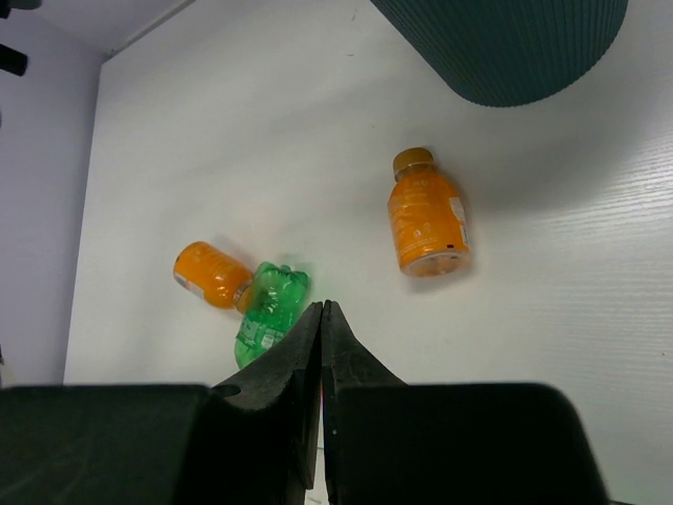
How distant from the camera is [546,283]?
1.117 feet

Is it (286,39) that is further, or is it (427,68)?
(286,39)

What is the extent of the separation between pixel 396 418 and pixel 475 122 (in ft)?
1.34

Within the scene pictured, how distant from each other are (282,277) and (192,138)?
33.7 cm

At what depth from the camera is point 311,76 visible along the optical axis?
1.727ft

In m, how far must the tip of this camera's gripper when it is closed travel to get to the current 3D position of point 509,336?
0.26

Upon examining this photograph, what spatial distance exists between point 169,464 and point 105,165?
35.65 inches

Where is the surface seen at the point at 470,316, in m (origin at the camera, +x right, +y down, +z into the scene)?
(0.118, 0.054, 0.370)

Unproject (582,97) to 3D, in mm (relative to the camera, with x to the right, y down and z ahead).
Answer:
(205, -133, 346)

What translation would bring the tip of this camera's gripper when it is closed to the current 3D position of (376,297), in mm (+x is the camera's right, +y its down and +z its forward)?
(44, 23, 277)

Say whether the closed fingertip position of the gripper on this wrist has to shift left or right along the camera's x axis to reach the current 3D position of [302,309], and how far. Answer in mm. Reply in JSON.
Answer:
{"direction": "left", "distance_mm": 35}

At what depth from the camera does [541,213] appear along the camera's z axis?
350mm

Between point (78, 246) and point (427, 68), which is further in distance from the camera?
point (78, 246)

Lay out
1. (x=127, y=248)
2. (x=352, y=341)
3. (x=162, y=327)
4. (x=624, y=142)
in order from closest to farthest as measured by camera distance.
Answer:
(x=352, y=341)
(x=624, y=142)
(x=162, y=327)
(x=127, y=248)

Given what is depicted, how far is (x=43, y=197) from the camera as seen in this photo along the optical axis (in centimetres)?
78.4

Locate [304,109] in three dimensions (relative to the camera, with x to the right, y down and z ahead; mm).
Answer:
(-43, -183, 523)

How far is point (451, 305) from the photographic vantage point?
0.38 metres

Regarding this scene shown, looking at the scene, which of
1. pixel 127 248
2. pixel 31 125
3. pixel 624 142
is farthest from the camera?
pixel 31 125

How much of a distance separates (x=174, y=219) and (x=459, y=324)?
469mm

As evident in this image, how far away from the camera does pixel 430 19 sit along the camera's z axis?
0.25 metres

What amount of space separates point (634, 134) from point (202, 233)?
1.688 feet

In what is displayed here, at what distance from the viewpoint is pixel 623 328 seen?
1.006ft

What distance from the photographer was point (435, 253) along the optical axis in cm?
33.4

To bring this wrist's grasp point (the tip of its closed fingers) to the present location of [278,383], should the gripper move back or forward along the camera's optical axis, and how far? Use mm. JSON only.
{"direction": "back", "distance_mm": 72}

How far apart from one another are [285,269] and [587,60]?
0.33 meters

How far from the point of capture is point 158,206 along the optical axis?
26.57 inches

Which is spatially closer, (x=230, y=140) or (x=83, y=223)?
(x=230, y=140)
